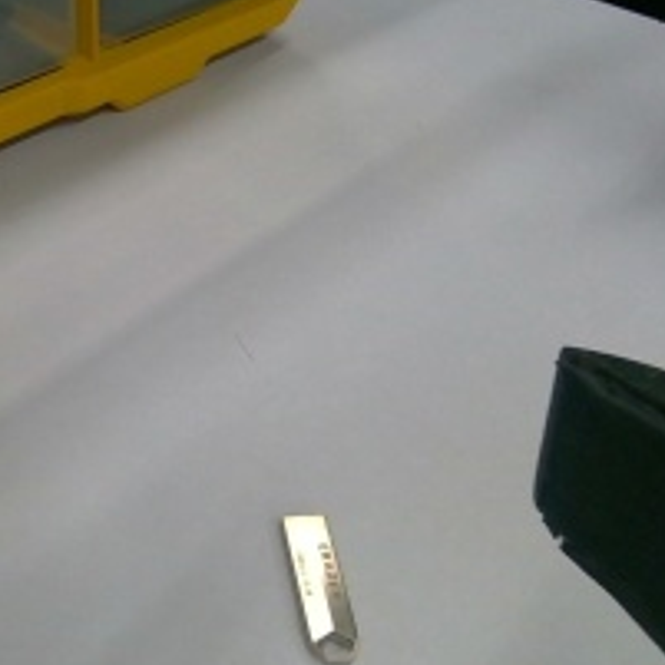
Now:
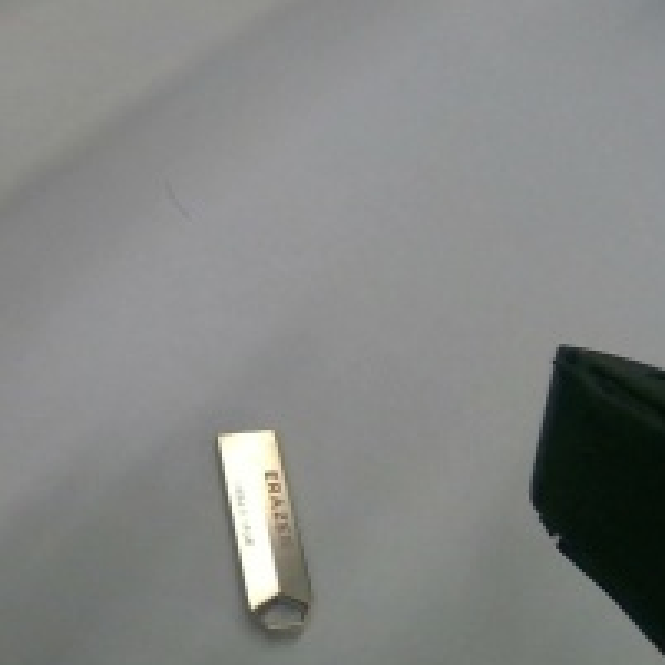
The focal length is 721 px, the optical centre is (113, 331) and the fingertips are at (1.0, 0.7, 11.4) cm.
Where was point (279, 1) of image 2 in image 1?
[317, 200]
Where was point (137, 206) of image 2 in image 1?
[212, 350]
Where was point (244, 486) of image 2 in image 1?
[304, 553]
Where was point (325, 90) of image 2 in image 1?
[354, 268]
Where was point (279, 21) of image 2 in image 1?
[318, 215]
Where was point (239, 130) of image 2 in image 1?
[289, 296]
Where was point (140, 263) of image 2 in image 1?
[216, 392]
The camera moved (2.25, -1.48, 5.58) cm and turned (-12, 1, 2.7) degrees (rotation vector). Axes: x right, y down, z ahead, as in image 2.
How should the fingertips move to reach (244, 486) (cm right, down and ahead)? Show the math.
Match in image 1: (304, 553)
Lens distortion: small
Corrected for the turn = (304, 553) rotated by (12, -1, -2.7) degrees = (290, 387)
Shift in y = 387 - 486 = -99 px
Pixels from centre = 387 - 331 = 56 px
Depth = (focal length · move down - pixels from centre · move ahead) / shift = (721 · (-1.48) - 56 · 5.58) / (-99) = (-1067.08 - 312.48) / (-99) = -1379.56 / (-99) = 13.9 cm
Right of the camera = (x - centre x) · depth / focal length = (244 - 113) · 13.9 / 721 = 2.5 cm
Down from the camera = (y - centre y) · depth / focal length = (486 - 331) · 13.9 / 721 = 3.0 cm
Offset = (right, down, depth) - fingertips = (2.5, 3.0, 13.9) - (1.0, 0.7, 11.4) = (1.5, 2.3, 2.5) cm
Would closing now pinch that exact spot? no
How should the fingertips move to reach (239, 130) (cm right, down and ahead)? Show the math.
Match in image 1: (289, 296)
Lens distortion: small
Corrected for the turn = (289, 296) rotated by (12, -1, -2.7) degrees = (276, 133)
Shift in x = 276 - 239 = 37 px
Pixels from centre = 276 - 113 = 163 px
Depth = (focal length · move right - pixels from centre · move ahead) / shift = (721 · 2.25 - 163 · 5.58) / 37 = (1622.25 - 909.54) / 37 = 712.71 / 37 = 19.3 cm
Right of the camera = (x - centre x) · depth / focal length = (239 - 113) · 19.3 / 721 = 3.4 cm
Down from the camera = (y - centre y) · depth / focal length = (130 - 331) · 19.3 / 721 = -5.4 cm
Offset = (right, down, depth) - fingertips = (3.4, -5.4, 19.3) - (1.0, 0.7, 11.4) = (2.4, -6.1, 7.9) cm
Would closing now pinch that exact spot? no
